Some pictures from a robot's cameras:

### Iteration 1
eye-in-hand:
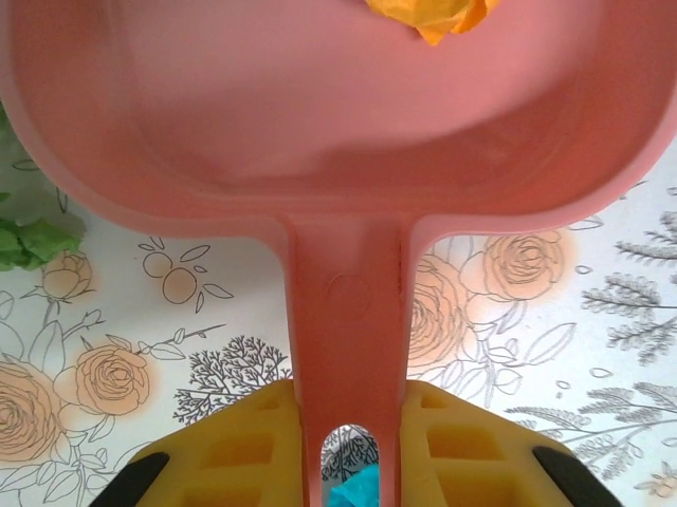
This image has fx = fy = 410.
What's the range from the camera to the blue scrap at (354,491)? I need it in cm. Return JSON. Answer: {"value_cm": 13.4}
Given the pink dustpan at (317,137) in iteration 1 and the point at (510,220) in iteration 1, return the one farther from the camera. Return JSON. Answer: {"value": "pink dustpan at (317,137) in iteration 1"}

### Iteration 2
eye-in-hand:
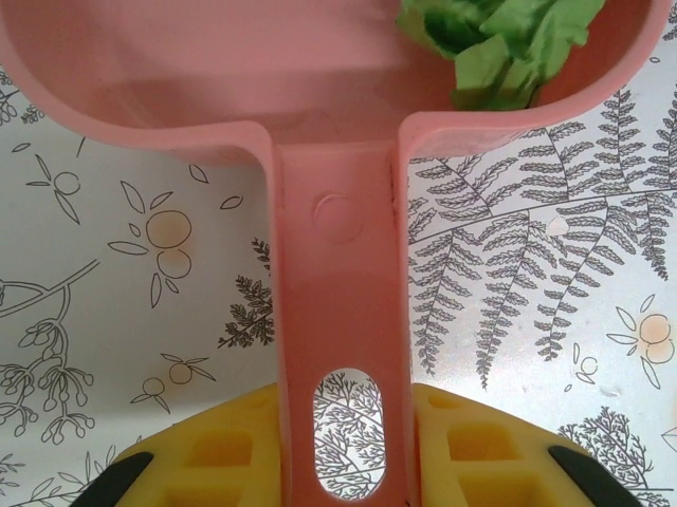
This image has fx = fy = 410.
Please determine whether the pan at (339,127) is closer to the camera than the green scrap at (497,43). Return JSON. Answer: {"value": false}

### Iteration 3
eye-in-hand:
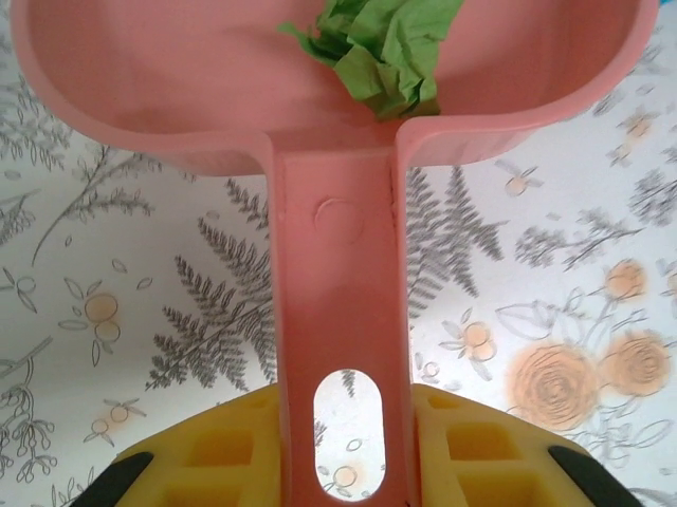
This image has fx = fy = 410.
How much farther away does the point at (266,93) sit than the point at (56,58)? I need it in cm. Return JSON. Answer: {"value_cm": 2.5}

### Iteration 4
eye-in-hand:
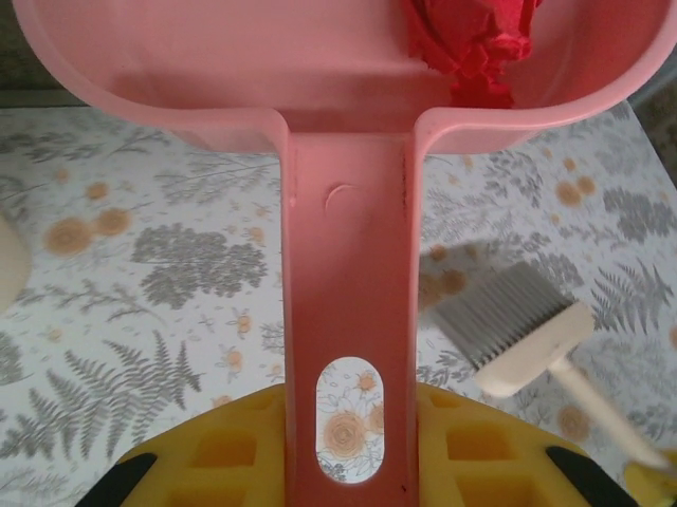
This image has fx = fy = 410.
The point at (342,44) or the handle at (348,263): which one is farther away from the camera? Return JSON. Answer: {"value": "point at (342,44)"}

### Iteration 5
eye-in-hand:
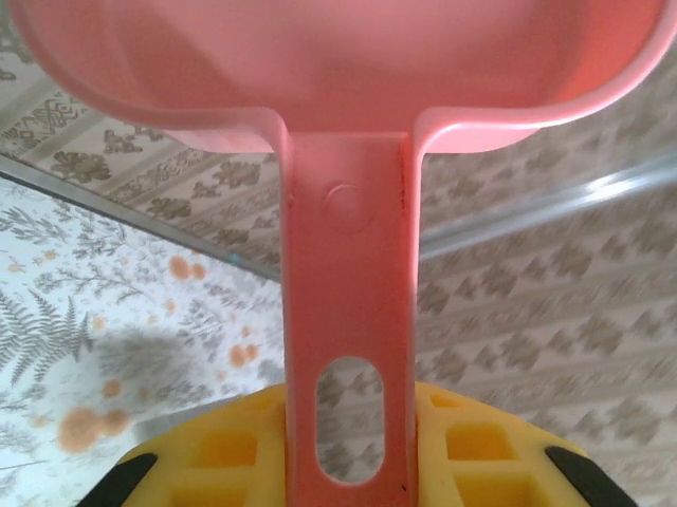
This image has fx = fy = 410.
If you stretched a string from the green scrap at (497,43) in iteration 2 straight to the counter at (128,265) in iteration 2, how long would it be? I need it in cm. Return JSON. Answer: {"value_cm": 11.0}
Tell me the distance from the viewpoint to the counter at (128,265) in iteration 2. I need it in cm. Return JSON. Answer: {"value_cm": 11.8}
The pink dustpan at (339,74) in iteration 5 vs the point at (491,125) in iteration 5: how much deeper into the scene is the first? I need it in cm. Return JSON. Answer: {"value_cm": 3.5}
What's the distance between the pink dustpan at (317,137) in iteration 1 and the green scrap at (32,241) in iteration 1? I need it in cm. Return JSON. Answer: {"value_cm": 9.0}
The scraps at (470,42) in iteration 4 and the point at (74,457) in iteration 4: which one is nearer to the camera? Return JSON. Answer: {"value": "scraps at (470,42) in iteration 4"}
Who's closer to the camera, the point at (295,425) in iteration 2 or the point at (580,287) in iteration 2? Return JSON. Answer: {"value": "point at (295,425) in iteration 2"}
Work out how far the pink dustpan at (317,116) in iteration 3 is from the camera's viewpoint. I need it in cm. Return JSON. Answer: {"value_cm": 11.1}
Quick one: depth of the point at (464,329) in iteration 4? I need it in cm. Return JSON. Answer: {"value_cm": 35.3}
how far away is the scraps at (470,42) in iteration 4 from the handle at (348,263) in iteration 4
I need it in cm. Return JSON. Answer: {"value_cm": 6.6}
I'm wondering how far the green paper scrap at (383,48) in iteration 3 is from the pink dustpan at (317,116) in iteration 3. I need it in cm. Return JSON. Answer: {"value_cm": 2.4}
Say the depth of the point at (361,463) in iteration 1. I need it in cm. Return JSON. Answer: {"value_cm": 14.6}
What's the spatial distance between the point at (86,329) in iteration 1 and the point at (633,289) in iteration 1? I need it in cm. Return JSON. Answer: {"value_cm": 18.6}
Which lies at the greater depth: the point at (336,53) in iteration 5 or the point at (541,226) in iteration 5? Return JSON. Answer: {"value": "point at (541,226) in iteration 5"}
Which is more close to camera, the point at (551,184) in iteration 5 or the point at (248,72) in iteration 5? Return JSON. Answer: {"value": "point at (248,72) in iteration 5"}
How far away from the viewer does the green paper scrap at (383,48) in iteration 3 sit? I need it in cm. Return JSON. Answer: {"value_cm": 10.3}
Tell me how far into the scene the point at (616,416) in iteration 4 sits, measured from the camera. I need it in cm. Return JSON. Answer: {"value_cm": 32.8}
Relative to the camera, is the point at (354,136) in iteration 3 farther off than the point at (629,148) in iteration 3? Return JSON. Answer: {"value": false}
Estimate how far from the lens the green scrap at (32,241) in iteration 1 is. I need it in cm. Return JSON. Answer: {"value_cm": 12.0}
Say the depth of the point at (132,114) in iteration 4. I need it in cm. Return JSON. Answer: {"value_cm": 7.8}
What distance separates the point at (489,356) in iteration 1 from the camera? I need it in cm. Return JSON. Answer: {"value_cm": 14.0}
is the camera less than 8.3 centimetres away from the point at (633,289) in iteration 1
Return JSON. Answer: {"value": false}
